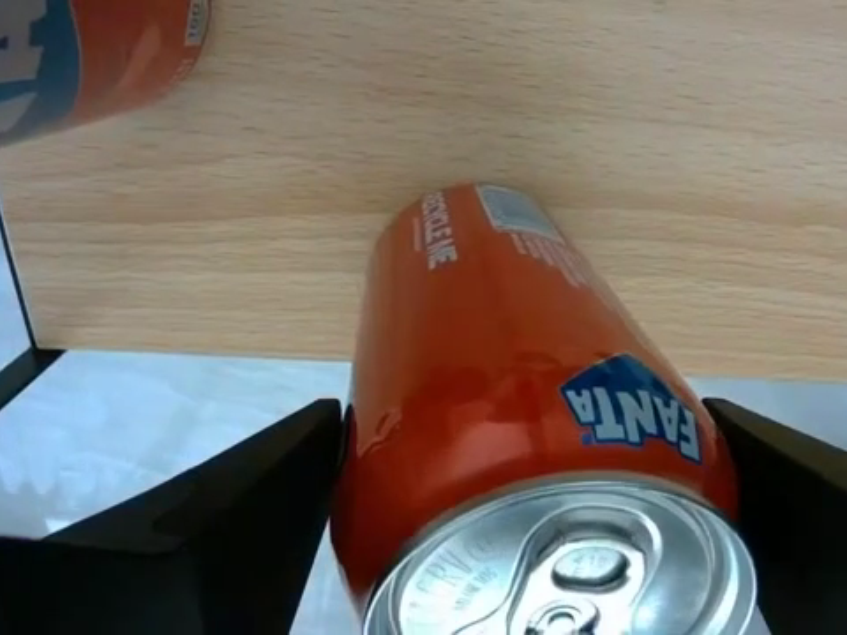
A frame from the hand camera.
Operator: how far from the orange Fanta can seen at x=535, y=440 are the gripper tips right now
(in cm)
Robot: 3.9 centimetres
